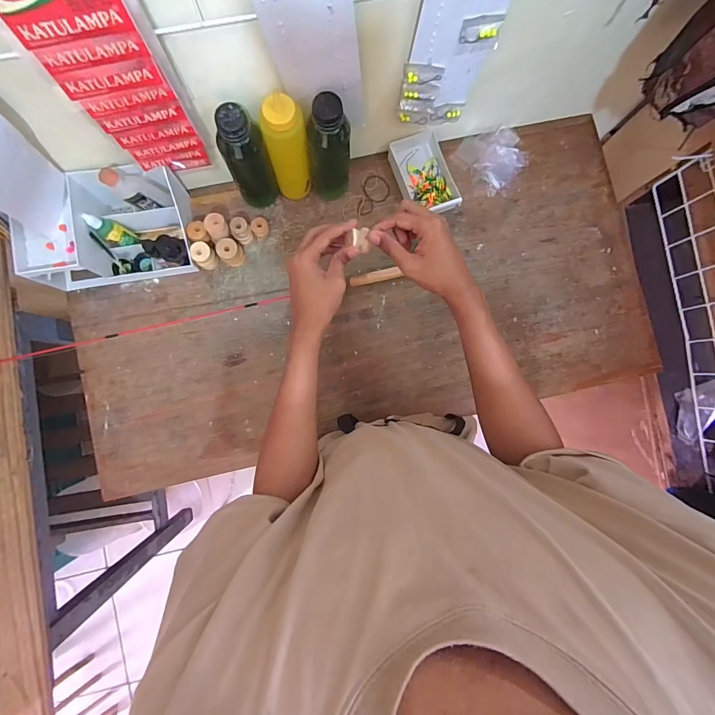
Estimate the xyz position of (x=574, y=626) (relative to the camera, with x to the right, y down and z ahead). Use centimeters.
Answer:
(11.3, 14.0, 19.5)

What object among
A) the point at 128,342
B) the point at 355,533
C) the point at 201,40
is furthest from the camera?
the point at 128,342

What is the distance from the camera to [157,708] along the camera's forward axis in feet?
0.630

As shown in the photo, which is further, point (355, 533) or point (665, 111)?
point (665, 111)

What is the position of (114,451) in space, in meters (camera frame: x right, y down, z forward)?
(-0.405, 0.157, 0.620)

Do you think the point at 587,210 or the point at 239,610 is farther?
the point at 587,210

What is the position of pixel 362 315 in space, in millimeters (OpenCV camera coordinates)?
(9, -73, 656)

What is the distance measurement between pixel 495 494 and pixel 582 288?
21.29 inches

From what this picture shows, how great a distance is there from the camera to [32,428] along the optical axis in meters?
0.590

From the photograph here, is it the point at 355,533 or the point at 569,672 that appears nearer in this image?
the point at 569,672

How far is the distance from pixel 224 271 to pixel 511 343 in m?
0.522

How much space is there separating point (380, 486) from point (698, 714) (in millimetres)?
211

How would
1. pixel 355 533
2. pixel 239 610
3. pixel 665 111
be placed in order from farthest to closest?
pixel 665 111 → pixel 355 533 → pixel 239 610

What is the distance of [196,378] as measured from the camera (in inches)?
25.10

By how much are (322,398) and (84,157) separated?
510mm

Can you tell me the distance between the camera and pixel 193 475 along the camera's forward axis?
0.626 meters

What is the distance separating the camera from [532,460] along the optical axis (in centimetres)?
37.3

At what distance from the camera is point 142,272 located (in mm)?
639

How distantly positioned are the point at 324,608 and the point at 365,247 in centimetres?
37.1

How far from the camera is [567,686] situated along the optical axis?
0.558 feet

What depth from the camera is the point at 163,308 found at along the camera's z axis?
0.640 metres

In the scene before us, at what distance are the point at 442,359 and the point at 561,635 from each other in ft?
1.618

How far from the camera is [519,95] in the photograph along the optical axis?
24.12 inches
